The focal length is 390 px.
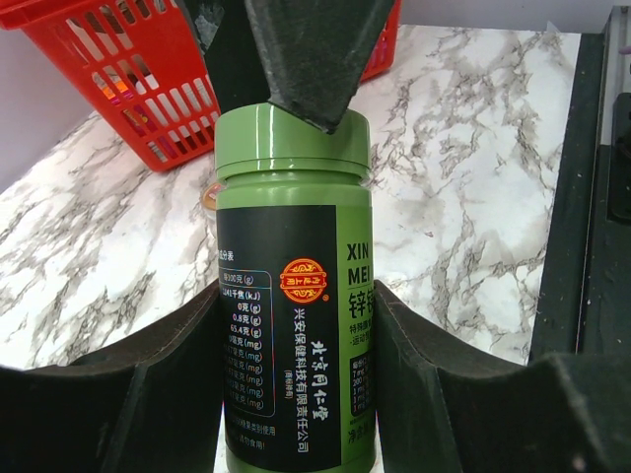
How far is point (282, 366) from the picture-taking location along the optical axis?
0.336ft

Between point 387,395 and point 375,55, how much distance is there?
53.5 cm

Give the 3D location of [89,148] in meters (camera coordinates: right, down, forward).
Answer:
(-0.353, -0.143, 0.590)

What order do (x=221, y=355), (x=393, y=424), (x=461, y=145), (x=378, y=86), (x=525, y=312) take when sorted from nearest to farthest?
(x=393, y=424) → (x=221, y=355) → (x=525, y=312) → (x=461, y=145) → (x=378, y=86)

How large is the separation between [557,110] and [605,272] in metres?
0.230

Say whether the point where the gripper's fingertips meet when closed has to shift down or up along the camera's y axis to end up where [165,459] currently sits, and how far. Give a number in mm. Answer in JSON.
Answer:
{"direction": "down", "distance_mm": 28}

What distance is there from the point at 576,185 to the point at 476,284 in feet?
0.576

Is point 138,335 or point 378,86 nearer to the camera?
point 138,335

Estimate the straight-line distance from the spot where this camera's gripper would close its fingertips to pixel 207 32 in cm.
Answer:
10.8

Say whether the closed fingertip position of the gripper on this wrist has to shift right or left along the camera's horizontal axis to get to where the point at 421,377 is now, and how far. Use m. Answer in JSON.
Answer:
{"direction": "right", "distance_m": 0.025}

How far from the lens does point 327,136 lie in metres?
0.102

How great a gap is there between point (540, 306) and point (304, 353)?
0.311 metres

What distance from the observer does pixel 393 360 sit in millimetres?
94

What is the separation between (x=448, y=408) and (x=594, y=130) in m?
0.523

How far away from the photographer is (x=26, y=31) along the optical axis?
1.094ft

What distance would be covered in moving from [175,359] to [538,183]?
0.433m

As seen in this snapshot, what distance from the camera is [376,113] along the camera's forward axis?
1.723 feet

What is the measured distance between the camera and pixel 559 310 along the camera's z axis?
1.098ft

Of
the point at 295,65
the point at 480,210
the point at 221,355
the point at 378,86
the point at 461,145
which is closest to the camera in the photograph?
the point at 295,65

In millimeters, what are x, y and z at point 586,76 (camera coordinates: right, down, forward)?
(354, -218, 504)

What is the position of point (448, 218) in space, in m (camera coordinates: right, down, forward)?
(0.137, -0.024, 0.407)

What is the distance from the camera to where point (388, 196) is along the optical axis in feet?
1.431

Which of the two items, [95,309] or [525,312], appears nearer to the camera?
[525,312]

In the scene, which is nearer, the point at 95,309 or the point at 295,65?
the point at 295,65

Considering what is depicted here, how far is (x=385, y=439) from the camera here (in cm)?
11.1

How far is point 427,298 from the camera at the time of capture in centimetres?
35.8

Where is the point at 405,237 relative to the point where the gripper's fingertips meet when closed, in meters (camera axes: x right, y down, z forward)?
(0.097, -0.022, 0.251)
